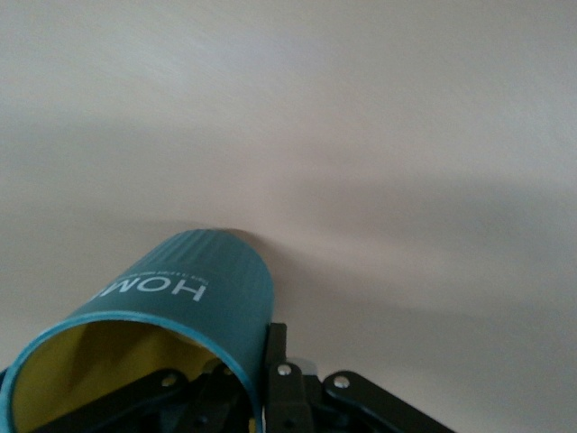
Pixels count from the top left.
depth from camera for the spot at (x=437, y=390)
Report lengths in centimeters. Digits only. 20.8
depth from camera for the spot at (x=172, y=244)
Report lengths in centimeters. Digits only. 16.7
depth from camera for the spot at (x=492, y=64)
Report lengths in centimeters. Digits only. 16.4
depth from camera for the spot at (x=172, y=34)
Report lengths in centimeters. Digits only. 17.7
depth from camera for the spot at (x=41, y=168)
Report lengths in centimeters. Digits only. 20.3
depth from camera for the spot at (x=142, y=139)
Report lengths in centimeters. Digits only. 19.2
